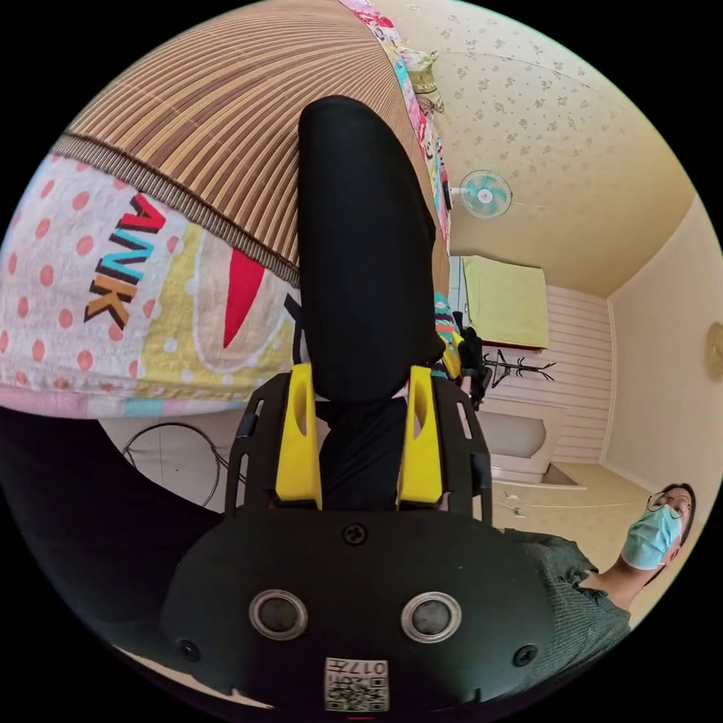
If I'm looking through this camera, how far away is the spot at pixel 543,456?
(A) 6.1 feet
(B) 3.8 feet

A

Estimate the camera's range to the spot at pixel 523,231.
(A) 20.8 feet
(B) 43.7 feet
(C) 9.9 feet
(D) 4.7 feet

D

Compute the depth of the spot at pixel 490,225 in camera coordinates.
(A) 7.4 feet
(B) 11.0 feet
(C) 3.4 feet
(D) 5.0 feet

D

